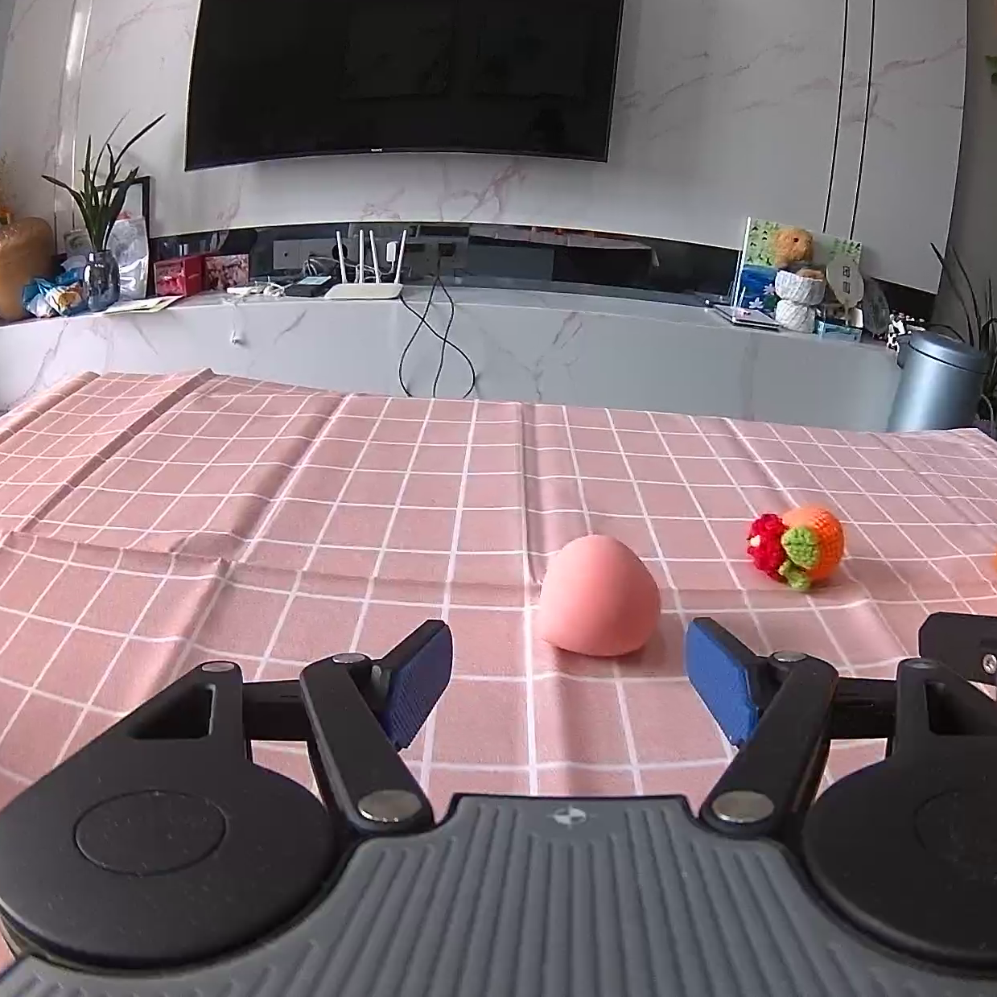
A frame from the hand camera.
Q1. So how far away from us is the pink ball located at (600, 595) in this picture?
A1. 24.6 cm

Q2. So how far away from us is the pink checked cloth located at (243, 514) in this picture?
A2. 33.2 cm

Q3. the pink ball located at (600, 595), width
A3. 5.3 cm

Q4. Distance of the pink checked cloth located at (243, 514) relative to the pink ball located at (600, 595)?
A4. 23.3 cm

